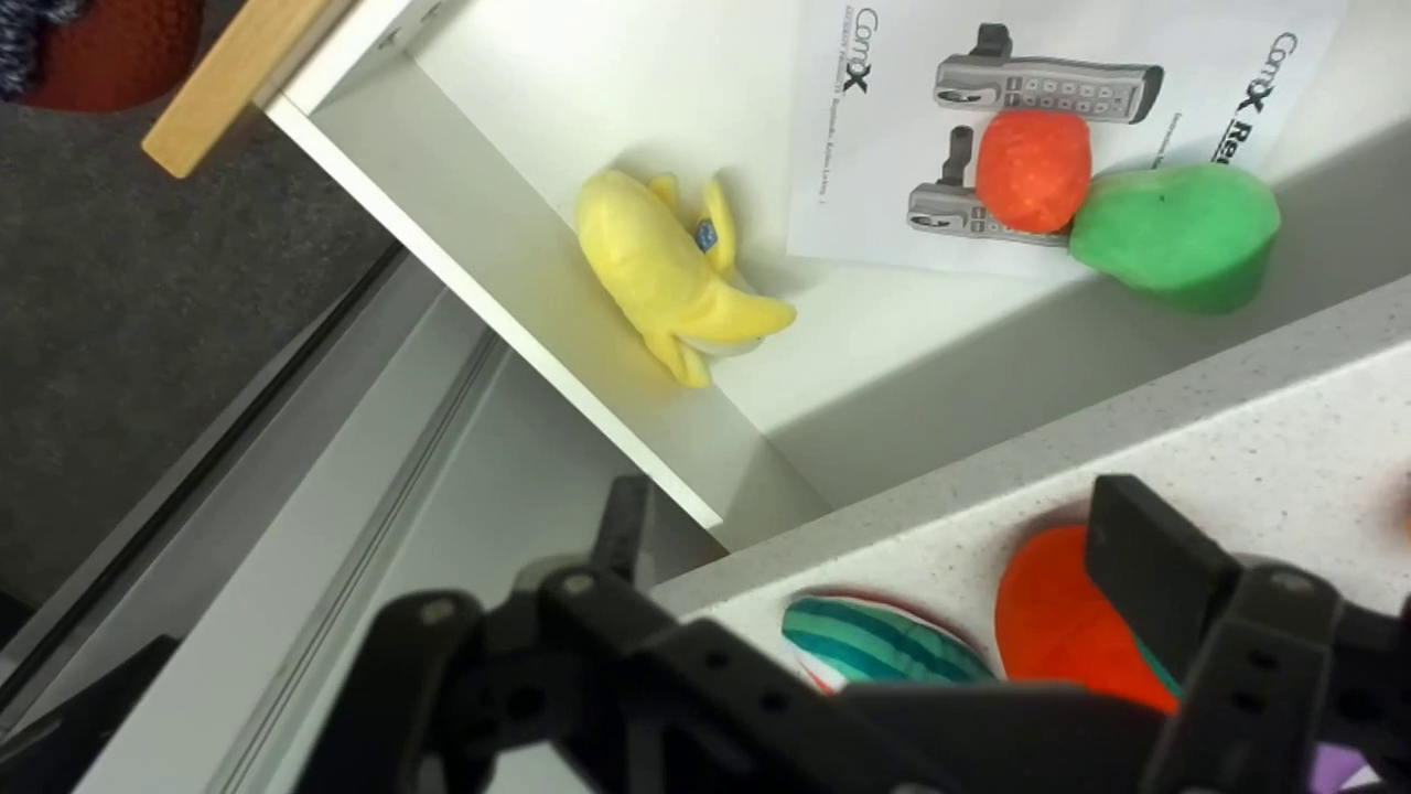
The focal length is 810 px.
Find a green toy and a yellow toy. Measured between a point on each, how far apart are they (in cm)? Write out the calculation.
Green toy: pixel (1173, 224), depth ≈ 33.7 cm
Yellow toy: pixel (664, 268), depth ≈ 41.7 cm
Difference in the image plane ≈ 21.7 cm
Depth difference = 41.7 - 33.7 = 8.0 cm
Total distance = √(difference in the image plane² + depth difference²) = √(21.7² + 8.0²) = 23.1 cm
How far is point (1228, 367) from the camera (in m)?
0.283
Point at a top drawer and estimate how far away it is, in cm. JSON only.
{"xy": [463, 103], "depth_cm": 43.3}
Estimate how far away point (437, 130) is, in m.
0.410
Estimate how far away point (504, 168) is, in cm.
44.3
